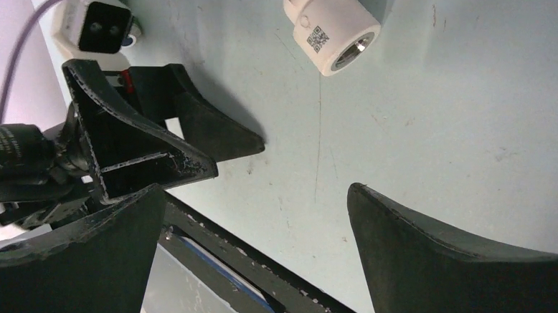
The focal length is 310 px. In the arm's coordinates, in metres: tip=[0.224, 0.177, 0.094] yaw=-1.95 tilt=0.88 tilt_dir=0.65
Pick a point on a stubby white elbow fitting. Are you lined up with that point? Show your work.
Stubby white elbow fitting: pixel (337, 28)
Going straight down, the gripper lands at: (352, 133)
Error right in the image ≈ 0.003 m
Error up in the image ≈ 0.068 m
Image right, in the arm's axes = (cos(yaw), sin(yaw)) = (cos(-1.95), sin(-1.95)) = (-0.370, -0.929)
Image up, in the arm's axes = (-sin(yaw), cos(yaw)) = (0.929, -0.370)
Move = error right × image right + error up × image up = 0.003 × (-0.370, -0.929) + 0.068 × (0.929, -0.370) = (0.062, -0.028) m
Goal = tip + move = (0.224, 0.177) + (0.062, -0.028) = (0.286, 0.149) m
Length of the move = √(0.062² + (-0.028)²) = 0.068 m
Lined up (within 0.02 m)? 0.068 ≥ 0.02, so no
